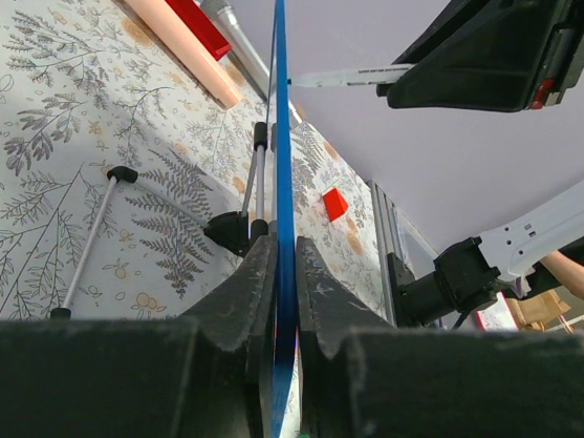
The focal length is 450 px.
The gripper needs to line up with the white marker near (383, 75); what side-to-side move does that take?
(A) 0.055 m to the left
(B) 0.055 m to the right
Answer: B
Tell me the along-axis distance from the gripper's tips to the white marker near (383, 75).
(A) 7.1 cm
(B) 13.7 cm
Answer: B
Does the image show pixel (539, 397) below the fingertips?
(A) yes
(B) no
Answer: A
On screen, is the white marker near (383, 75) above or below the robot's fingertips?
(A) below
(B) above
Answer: B
